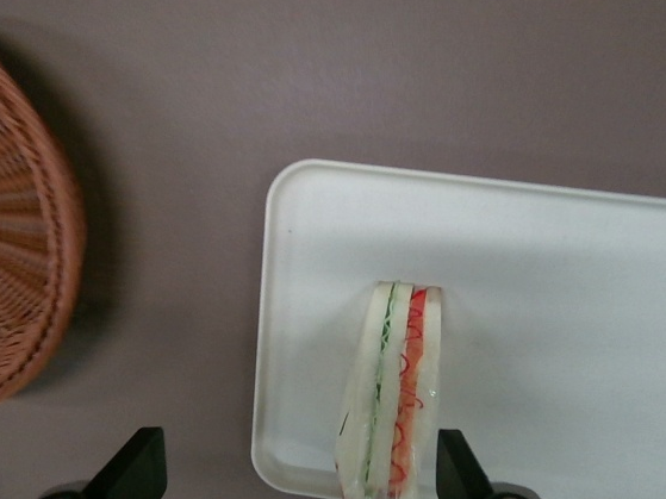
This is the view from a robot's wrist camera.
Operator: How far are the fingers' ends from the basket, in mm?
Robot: Approx. 317 millimetres
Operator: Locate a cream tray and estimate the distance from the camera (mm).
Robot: 574,280, 322 millimetres
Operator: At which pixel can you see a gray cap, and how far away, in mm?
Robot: Not found
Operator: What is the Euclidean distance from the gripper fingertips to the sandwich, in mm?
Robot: Approx. 139 millimetres
